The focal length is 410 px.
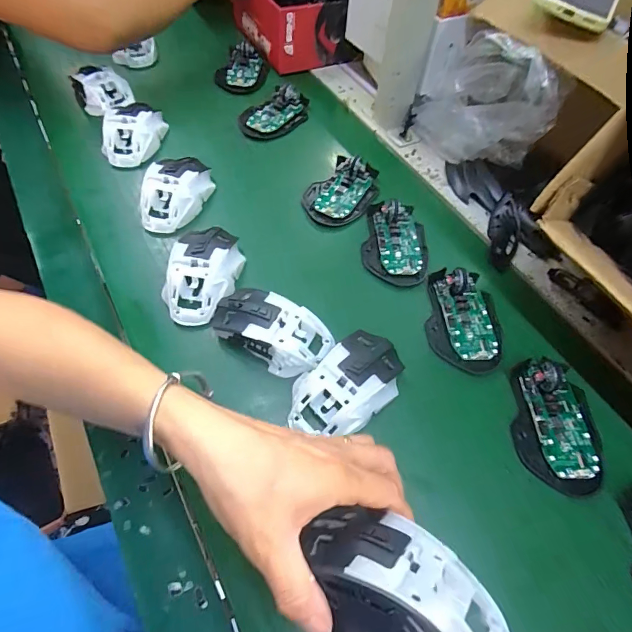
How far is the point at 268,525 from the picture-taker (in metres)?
0.204

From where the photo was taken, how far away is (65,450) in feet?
2.336

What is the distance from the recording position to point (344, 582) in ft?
0.649

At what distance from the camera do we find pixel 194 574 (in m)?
0.287

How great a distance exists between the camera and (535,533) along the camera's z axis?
0.310 m

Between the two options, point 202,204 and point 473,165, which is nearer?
point 202,204

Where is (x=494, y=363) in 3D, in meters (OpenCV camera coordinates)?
(0.169, 0.045, 0.384)

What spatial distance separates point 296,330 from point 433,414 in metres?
0.143

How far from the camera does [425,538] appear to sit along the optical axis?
0.222 meters

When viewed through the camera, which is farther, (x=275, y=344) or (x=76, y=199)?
(x=76, y=199)

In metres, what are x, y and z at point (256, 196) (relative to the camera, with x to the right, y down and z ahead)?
(-0.073, -0.147, 0.500)

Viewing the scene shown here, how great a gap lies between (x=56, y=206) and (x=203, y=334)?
261 mm

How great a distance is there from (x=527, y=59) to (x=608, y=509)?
1.379 feet

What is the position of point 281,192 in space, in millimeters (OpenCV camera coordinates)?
(-42, -153, 501)

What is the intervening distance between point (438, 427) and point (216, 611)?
217mm

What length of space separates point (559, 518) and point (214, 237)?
394mm

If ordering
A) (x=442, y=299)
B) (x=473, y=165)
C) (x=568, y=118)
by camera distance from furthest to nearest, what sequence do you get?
(x=473, y=165), (x=568, y=118), (x=442, y=299)

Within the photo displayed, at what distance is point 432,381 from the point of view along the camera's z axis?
0.378 metres

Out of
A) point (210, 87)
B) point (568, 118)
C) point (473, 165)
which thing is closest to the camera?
point (568, 118)

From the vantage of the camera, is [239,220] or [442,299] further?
[239,220]

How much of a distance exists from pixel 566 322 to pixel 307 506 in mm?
354

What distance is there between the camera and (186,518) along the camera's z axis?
0.305 meters

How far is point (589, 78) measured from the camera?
0.416m
